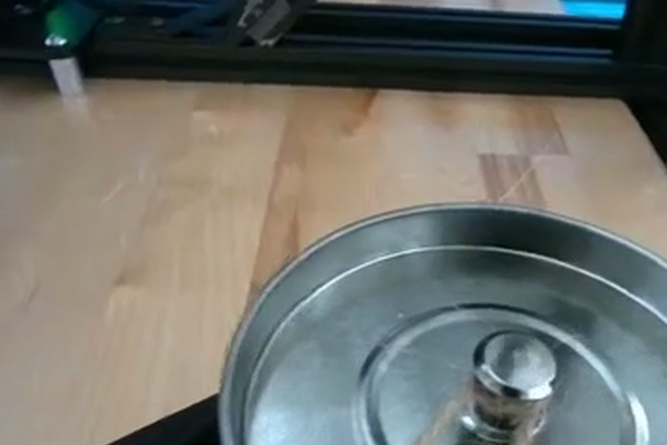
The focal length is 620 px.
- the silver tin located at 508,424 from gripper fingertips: 2.7 cm
